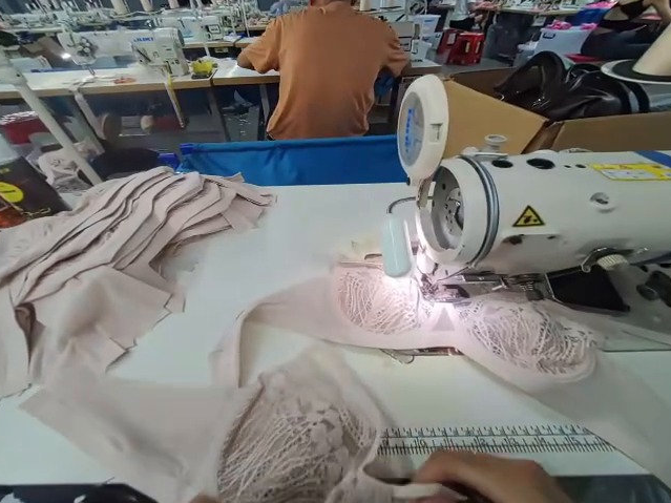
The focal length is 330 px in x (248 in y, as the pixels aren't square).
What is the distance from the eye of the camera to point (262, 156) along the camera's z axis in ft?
2.733

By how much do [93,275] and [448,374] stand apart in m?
0.410

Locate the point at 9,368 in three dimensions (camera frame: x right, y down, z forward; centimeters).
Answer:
(-34.9, 16.6, 34.2)

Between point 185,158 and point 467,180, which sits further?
point 185,158

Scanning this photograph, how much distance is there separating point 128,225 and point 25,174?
226 mm

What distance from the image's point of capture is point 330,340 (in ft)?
1.255

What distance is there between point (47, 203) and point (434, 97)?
61.9 cm

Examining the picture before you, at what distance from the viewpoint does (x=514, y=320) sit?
0.385 metres

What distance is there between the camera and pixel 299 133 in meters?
1.189

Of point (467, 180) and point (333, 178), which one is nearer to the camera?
point (467, 180)

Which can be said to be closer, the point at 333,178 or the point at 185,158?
the point at 185,158

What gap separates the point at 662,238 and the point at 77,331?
0.543 metres

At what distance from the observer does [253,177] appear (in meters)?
0.862

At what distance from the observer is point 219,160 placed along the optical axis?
31.26 inches

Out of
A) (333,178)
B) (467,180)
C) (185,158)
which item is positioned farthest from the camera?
(333,178)

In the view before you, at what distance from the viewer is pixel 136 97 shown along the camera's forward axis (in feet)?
4.765

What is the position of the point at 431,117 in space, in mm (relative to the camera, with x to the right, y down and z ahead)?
(73, -135, 246)

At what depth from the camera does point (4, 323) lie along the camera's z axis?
357 mm

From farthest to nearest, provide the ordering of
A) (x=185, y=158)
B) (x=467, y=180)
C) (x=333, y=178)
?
(x=333, y=178) → (x=185, y=158) → (x=467, y=180)

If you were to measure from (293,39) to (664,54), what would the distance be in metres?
0.988

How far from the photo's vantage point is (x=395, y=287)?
1.389ft

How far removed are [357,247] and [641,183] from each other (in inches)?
12.42

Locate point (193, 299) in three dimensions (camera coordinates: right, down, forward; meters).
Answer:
(-0.183, 0.081, 0.419)
